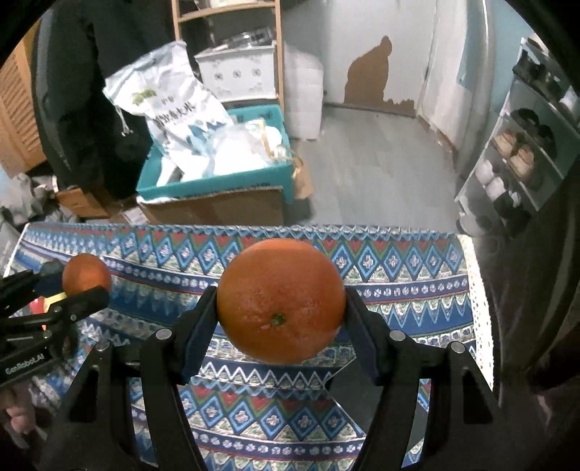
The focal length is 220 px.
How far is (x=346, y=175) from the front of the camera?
36.46 inches

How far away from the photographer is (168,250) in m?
0.303

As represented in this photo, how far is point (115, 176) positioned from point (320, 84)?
89.1 centimetres

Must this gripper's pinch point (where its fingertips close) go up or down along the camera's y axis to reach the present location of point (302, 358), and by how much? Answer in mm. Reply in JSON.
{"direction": "down", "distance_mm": 23}

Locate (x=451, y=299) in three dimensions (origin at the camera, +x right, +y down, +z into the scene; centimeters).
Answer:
(24.3, 9.2, 24.0)

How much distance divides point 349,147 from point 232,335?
113.3 cm

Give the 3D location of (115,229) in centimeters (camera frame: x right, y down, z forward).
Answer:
(-30.0, -0.9, 32.6)

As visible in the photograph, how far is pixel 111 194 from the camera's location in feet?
2.583

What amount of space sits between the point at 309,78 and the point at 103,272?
994 mm

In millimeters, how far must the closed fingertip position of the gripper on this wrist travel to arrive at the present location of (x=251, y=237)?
180

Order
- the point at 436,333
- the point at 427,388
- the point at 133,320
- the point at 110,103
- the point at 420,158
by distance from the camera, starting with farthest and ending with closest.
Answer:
1. the point at 420,158
2. the point at 110,103
3. the point at 133,320
4. the point at 436,333
5. the point at 427,388

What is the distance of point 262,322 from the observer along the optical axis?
9.0cm

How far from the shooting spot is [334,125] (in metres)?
1.176

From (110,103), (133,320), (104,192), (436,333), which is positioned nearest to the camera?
(436,333)

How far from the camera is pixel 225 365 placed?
0.765 feet

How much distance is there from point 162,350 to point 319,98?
106.4 cm

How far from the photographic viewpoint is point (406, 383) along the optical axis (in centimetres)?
4.9

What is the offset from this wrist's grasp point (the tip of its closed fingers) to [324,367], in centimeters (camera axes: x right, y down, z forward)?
(5.2, 12.2, 10.0)

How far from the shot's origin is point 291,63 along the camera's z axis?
72.6cm

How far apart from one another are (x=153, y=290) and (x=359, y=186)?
850mm

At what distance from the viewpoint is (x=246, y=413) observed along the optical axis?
0.649ft

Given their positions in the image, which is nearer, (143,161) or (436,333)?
(436,333)

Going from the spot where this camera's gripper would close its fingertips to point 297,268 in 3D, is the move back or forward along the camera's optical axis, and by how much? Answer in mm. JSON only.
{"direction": "back", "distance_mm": 33}

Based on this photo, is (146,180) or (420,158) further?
(420,158)

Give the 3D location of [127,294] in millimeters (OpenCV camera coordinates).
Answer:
(-224, 88, 264)

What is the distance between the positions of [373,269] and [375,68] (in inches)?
57.03

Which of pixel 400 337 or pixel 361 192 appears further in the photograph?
pixel 361 192
